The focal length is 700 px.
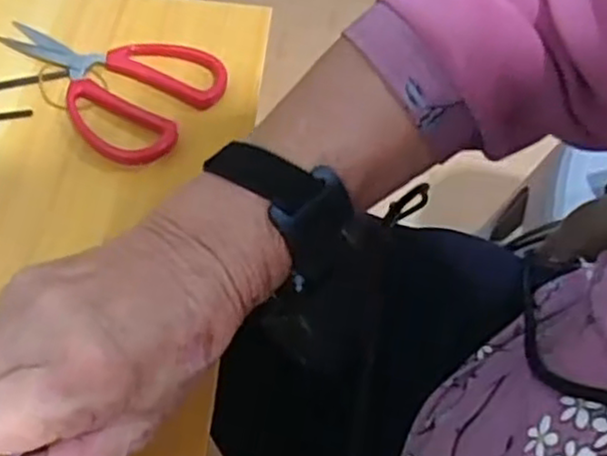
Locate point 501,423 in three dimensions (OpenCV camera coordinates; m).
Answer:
(0.094, 0.095, 0.372)

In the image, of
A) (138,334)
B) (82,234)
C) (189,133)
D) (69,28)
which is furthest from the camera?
(69,28)

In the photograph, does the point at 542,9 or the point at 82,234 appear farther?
the point at 82,234

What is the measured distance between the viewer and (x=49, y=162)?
414mm

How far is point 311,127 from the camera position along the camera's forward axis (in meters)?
0.315

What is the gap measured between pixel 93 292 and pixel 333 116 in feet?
0.439

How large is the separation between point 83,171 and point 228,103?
107mm

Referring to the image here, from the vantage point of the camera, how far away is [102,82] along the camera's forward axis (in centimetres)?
45.8

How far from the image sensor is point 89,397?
232 mm

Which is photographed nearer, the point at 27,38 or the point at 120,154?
the point at 120,154

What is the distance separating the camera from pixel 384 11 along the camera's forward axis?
0.325m

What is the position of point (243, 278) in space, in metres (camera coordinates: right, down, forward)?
(-0.025, 0.021, 0.291)

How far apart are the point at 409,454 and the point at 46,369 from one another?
25.3cm

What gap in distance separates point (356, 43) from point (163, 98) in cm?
18.1

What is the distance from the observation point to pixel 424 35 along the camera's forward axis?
0.320m

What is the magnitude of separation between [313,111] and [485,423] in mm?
183

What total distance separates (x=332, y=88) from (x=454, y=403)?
7.77 inches

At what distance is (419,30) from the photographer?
0.321 m

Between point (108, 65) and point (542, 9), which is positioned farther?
point (108, 65)

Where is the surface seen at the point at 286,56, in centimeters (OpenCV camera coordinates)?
(-3.1, -29.4, 119.9)

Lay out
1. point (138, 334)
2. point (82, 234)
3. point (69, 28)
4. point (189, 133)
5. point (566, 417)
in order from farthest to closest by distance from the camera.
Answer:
point (69, 28), point (189, 133), point (82, 234), point (566, 417), point (138, 334)

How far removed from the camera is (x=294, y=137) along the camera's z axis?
0.311 metres

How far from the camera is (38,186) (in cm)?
40.5
